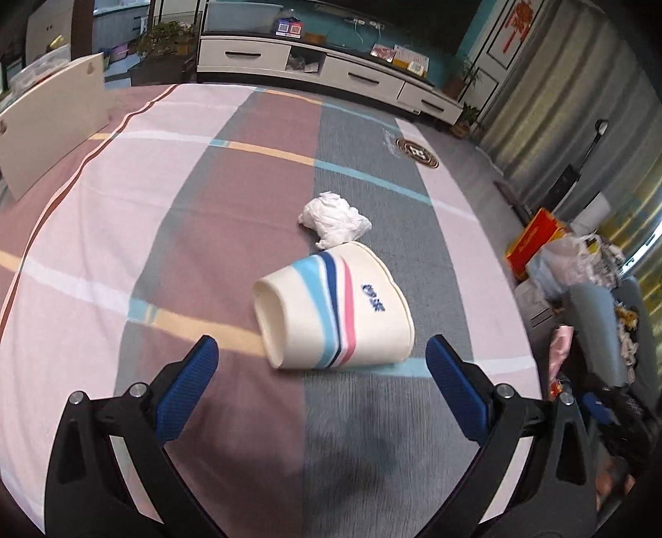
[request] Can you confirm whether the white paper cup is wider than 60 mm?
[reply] Yes
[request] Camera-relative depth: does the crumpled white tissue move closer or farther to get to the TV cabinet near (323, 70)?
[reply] Farther
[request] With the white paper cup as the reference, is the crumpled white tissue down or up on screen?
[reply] Up
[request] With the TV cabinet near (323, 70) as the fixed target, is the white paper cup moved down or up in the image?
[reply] Up
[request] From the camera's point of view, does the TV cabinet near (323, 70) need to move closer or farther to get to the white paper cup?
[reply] Closer
